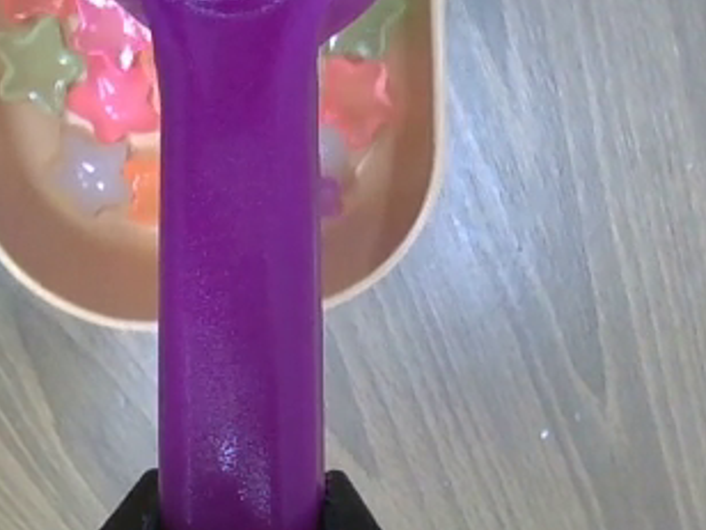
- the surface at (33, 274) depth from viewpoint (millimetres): 196
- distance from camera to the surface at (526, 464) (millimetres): 284
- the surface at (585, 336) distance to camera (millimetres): 266
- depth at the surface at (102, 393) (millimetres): 262
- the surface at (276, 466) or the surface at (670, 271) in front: surface at (276, 466)
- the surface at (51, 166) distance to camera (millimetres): 218
